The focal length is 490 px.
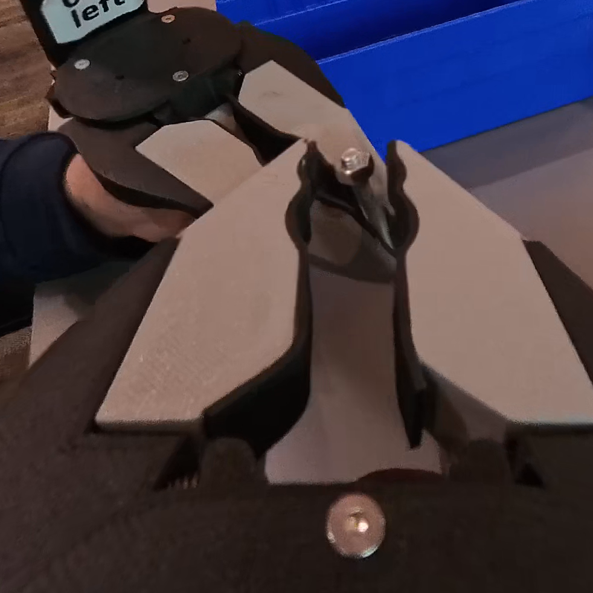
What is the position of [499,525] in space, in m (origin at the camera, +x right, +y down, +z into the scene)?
(0.021, 0.022, 0.054)

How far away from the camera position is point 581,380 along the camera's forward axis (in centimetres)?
6.9

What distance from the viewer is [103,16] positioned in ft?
0.610

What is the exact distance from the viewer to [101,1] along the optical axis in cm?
17.8

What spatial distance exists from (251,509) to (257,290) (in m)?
0.037

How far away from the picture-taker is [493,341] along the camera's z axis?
0.074 meters

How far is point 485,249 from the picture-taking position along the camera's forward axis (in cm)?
8.9

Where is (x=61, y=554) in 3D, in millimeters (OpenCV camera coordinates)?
(-22, 24, 57)

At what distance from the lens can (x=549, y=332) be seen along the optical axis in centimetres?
7.5

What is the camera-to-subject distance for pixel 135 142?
168 mm

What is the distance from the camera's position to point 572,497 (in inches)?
2.31

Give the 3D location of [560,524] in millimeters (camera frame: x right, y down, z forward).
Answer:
(27, 22, 53)

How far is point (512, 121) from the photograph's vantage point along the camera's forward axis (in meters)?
0.333
